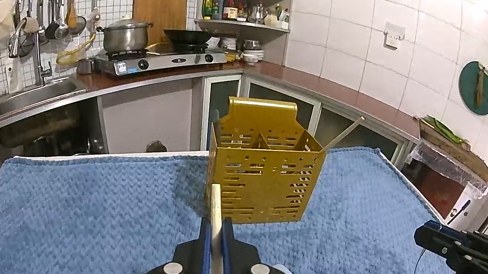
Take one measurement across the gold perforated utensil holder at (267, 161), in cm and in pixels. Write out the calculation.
True size ~ 18.2 cm
Edges: (263, 222), (270, 100)
Apparent size = sqrt((270 - 263)**2 + (222 - 100)**2) = 122 px
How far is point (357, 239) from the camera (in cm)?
32.3
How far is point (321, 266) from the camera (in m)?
0.28
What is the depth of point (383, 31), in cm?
104.2
